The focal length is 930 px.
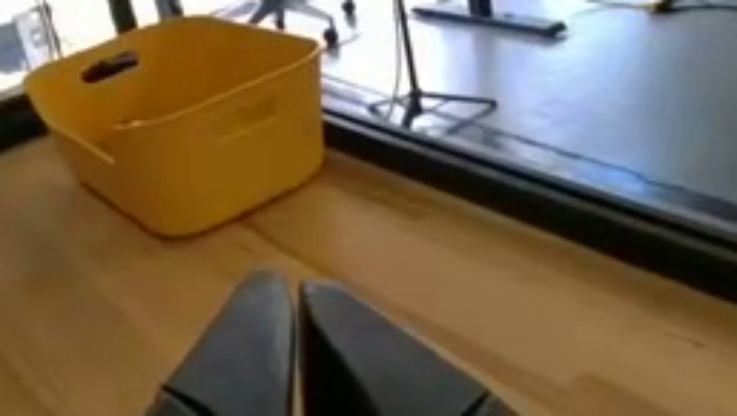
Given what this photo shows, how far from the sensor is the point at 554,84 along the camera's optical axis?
9.684 ft

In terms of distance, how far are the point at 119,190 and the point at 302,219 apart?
11.3 cm

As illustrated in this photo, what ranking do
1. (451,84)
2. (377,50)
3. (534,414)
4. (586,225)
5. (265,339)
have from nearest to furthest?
(265,339) < (534,414) < (586,225) < (451,84) < (377,50)

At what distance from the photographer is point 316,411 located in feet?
0.295

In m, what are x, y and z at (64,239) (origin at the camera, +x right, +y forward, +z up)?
(-0.189, 0.558, -0.020)

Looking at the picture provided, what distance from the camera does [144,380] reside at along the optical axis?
41.7cm

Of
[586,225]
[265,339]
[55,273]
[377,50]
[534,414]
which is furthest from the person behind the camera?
[377,50]

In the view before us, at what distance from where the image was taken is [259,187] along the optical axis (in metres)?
0.541

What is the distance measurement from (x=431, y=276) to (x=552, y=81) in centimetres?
261.2

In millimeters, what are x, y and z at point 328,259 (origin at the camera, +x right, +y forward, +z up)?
(-22, 487, -27)

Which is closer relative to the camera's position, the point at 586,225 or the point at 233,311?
the point at 233,311

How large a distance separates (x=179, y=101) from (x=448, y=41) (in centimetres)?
289.8

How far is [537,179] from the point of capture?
0.496 meters

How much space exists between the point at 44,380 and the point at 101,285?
82mm

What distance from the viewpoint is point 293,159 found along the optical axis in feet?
1.811

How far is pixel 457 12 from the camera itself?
3739 mm

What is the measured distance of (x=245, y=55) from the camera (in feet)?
2.076

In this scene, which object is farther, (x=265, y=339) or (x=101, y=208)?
(x=101, y=208)

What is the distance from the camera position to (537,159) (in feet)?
8.290

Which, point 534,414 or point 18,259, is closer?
point 534,414

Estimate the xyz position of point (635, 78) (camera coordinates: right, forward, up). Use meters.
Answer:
(0.777, 2.893, 0.387)

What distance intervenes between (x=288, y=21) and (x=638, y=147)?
5.824 ft

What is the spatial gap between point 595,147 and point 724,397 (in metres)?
2.223
